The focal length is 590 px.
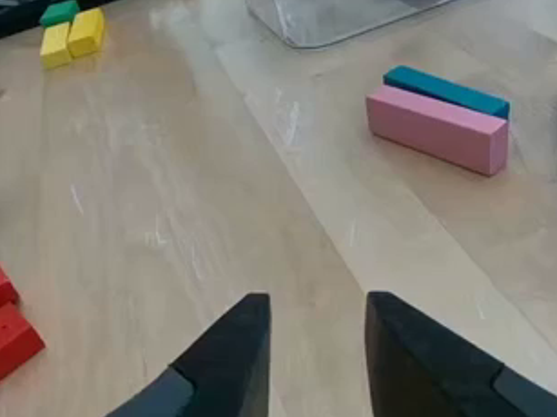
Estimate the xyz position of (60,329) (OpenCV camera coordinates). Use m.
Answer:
(-0.098, 0.055, 0.263)

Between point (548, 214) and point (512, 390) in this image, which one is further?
point (548, 214)

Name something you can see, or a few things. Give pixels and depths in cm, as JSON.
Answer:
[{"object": "teal bar", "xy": [445, 89], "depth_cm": 30.2}]

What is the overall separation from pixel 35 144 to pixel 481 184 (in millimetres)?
297

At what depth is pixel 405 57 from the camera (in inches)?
15.39

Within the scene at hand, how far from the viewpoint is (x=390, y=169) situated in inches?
11.89

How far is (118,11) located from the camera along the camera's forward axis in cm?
59.6

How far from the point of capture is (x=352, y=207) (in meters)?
0.285

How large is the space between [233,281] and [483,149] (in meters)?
0.130

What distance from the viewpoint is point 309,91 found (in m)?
0.382

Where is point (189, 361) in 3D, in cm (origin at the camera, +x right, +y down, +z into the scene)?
(-1.1, 2.0, 7.6)

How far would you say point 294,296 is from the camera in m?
0.249

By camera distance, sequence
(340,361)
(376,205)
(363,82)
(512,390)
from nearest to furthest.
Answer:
(512,390) → (340,361) → (376,205) → (363,82)

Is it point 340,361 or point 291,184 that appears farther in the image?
point 291,184

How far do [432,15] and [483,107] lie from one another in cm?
17.2

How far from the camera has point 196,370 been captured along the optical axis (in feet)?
0.239

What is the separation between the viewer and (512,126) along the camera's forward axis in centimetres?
30.8
